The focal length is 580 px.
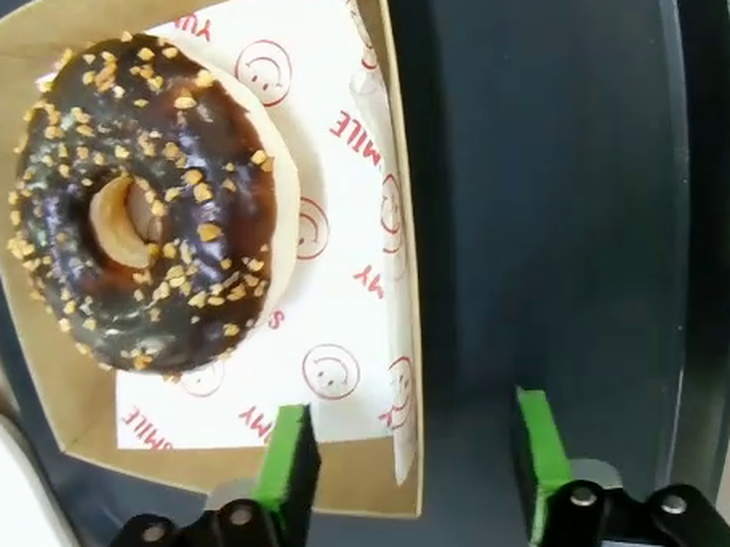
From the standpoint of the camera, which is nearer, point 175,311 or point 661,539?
point 661,539

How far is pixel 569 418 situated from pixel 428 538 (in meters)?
0.070

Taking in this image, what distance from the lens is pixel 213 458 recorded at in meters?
0.179

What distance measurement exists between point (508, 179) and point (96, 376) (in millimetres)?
155

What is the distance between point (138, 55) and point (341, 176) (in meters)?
0.060

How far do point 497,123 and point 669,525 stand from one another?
0.101m

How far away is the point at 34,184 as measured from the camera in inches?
5.51

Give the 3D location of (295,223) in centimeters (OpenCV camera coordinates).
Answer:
(-1.7, -1.3, 14.3)

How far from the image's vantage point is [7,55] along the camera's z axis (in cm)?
15.3

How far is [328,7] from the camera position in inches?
5.27

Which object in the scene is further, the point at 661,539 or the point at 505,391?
the point at 505,391

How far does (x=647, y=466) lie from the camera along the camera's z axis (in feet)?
0.519

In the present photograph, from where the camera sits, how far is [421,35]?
0.138 meters

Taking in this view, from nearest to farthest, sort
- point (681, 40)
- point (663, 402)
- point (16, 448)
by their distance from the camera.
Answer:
point (681, 40), point (663, 402), point (16, 448)

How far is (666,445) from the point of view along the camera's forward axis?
15.4 cm

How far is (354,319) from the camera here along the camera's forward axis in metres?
0.159

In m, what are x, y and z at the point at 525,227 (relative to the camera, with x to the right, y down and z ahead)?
(0.042, -0.012, 0.146)

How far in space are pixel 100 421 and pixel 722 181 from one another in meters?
0.214

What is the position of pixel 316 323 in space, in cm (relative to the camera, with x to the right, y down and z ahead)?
(-1.4, 1.4, 16.2)

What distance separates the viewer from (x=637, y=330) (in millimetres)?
146

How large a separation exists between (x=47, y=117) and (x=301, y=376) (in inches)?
4.05

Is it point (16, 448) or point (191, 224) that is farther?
point (16, 448)

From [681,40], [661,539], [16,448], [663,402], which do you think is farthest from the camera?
[16,448]
